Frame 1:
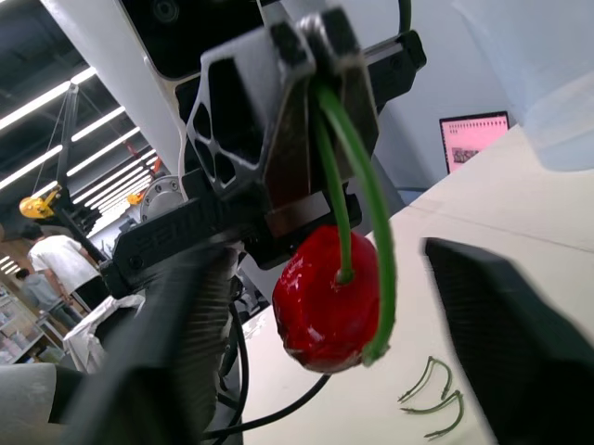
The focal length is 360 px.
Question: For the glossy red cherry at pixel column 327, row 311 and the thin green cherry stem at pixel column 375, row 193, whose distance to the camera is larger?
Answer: the glossy red cherry

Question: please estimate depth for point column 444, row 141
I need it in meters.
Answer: 1.035 meters

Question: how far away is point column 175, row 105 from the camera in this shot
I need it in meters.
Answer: 0.128 meters

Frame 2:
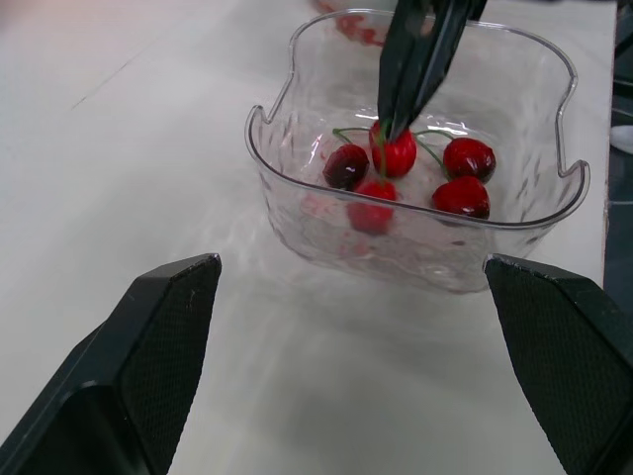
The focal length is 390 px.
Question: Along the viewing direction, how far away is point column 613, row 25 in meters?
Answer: 0.349 meters

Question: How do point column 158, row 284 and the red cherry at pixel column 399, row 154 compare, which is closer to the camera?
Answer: point column 158, row 284

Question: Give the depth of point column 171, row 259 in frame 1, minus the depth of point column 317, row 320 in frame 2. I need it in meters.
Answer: -0.094 meters

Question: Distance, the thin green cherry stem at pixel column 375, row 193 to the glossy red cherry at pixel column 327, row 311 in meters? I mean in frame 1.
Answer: 0.034 meters

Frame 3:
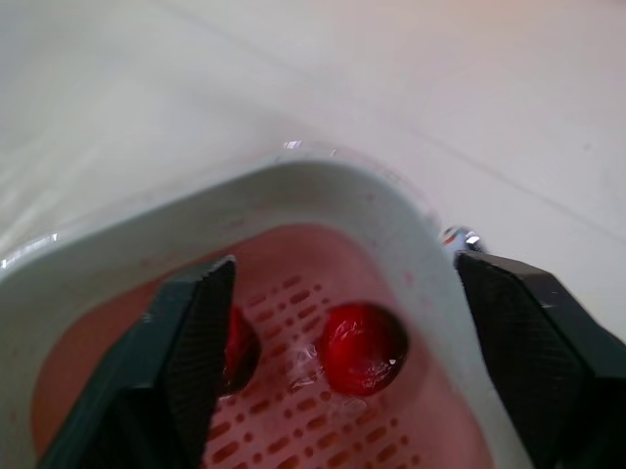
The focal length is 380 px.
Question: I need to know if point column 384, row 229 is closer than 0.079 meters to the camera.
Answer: no

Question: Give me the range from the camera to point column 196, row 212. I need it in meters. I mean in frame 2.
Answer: 0.240 meters

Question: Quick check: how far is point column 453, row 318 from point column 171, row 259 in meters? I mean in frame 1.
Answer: 0.076 meters

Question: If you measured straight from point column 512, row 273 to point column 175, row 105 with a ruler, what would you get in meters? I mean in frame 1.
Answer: 0.115 meters

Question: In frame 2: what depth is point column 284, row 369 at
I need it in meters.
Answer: 0.184 meters

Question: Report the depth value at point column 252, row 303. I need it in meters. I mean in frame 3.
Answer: 0.158 meters

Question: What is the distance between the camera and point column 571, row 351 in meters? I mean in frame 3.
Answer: 0.059 meters

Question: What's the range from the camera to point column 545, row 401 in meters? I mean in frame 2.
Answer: 0.074 meters

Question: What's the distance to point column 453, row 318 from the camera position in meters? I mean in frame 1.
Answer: 0.085 meters

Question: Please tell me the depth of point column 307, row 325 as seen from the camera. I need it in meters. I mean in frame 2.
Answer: 0.197 meters

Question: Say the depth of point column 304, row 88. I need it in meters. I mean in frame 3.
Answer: 0.232 meters

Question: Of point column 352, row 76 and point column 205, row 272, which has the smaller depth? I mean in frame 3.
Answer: point column 205, row 272

